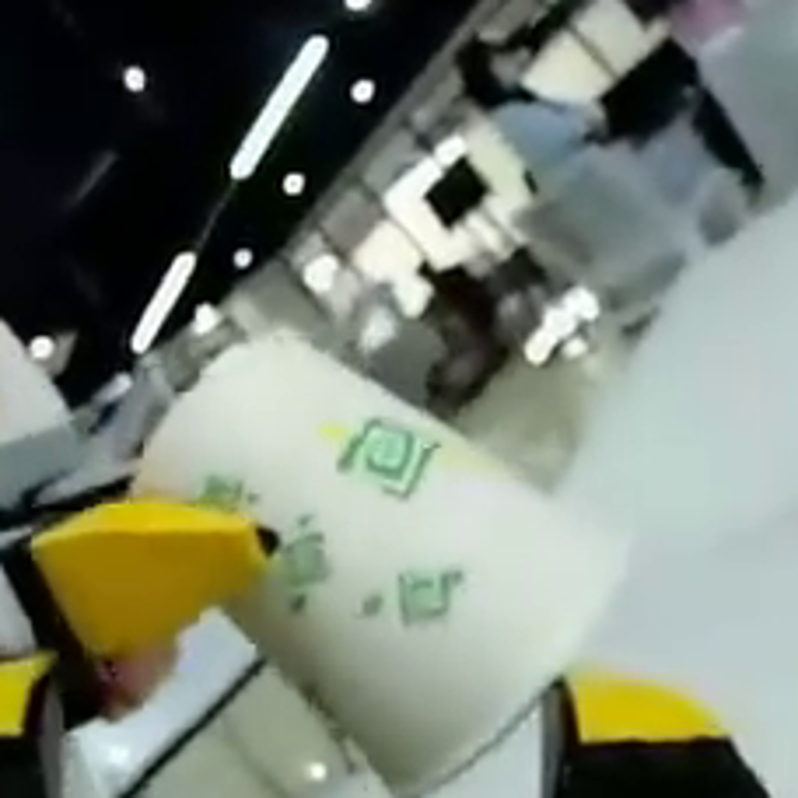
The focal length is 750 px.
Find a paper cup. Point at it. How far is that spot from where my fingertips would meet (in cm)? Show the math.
Where the fingertips would meet: at (356, 652), depth ≈ 12.8 cm
Paper cup: at (432, 596), depth ≈ 11.6 cm
Ahead = object depth − fingertip depth = 11.6 − 12.8 = -1.2 cm
Right of the fingertips ≈ 1.1 cm
Down from the fingertips ≈ -1.5 cm
Distance = √(ahead² + right² + down²) = √((-1.2)² + 1.1² + (-1.5)²) = 2.2 cm
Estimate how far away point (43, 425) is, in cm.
23.1
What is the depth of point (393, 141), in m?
5.714
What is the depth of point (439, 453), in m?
0.131
